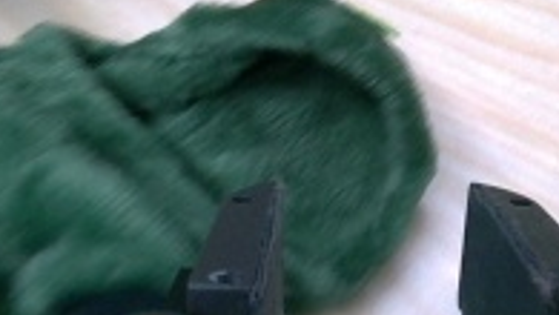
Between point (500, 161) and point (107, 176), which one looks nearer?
point (107, 176)

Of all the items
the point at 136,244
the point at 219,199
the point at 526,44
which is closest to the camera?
the point at 136,244

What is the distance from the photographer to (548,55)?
21.5 cm

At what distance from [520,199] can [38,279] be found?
0.12 metres

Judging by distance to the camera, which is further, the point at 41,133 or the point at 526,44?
the point at 526,44

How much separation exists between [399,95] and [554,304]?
115 millimetres

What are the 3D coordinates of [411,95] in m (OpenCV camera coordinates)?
(0.038, -0.018, 0.180)

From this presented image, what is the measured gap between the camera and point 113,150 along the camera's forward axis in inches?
6.71

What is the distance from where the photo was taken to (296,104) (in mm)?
195

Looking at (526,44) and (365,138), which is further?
(526,44)

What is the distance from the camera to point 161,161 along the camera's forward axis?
6.86 inches

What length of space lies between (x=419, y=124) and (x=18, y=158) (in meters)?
0.11

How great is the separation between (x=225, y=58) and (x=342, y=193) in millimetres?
53

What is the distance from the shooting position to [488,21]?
0.23 m

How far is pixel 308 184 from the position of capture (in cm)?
18.7

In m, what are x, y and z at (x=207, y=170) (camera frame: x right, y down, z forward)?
(-0.021, 0.004, 0.186)

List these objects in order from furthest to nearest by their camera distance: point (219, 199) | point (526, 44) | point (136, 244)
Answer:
point (526, 44)
point (219, 199)
point (136, 244)

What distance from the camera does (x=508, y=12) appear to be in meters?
0.23

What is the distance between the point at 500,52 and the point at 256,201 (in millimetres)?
153

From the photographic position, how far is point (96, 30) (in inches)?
9.51

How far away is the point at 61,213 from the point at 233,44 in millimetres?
67

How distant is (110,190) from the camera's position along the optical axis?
158 millimetres

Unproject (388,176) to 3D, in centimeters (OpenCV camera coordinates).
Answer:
(3.2, 0.6, 17.9)
